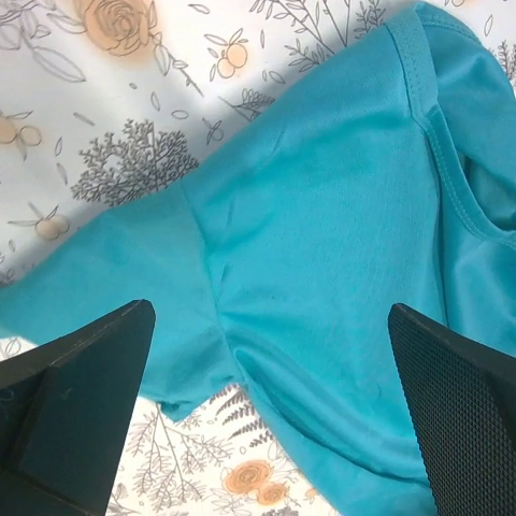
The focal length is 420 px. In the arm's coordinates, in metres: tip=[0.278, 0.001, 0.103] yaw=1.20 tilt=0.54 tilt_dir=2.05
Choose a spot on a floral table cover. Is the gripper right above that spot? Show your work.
Floral table cover: at (77, 104)
Going straight down, the gripper lands at: (215, 235)
Offset right in the image ≈ -0.053 m
Offset up in the image ≈ 0.061 m
Image right, in the arm's axes = (cos(yaw), sin(yaw)) = (cos(1.20), sin(1.20)) = (0.362, 0.932)
Image up, in the arm's axes = (-sin(yaw), cos(yaw)) = (-0.932, 0.362)
Move = offset right * image right + offset up * image up = -0.053 * (0.362, 0.932) + 0.061 * (-0.932, 0.362) = (-0.076, -0.027) m
Target = tip + move = (0.278, 0.001) + (-0.076, -0.027) = (0.202, -0.026) m
Length of the move = sqrt((-0.076)^2 + (-0.027)^2) = 0.081 m
Lined up (within 0.02 m)? 0.081 >= 0.02, so no
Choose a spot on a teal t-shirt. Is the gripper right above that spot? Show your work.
Teal t-shirt: at (392, 183)
Going straight down, the gripper lands at: (215, 235)
Offset right in the image ≈ 0.113 m
Offset up in the image ≈ 0.010 m
Image right, in the arm's axes = (cos(yaw), sin(yaw)) = (cos(1.20), sin(1.20)) = (0.362, 0.932)
Image up, in the arm's axes = (-sin(yaw), cos(yaw)) = (-0.932, 0.362)
Move = offset right * image right + offset up * image up = 0.113 * (0.362, 0.932) + 0.010 * (-0.932, 0.362) = (0.032, 0.109) m
Target = tip + move = (0.278, 0.001) + (0.032, 0.109) = (0.310, 0.110) m
Length of the move = sqrt(0.032^2 + 0.109^2) = 0.114 m
Lined up (within 0.02 m)? 0.114 >= 0.02, so no
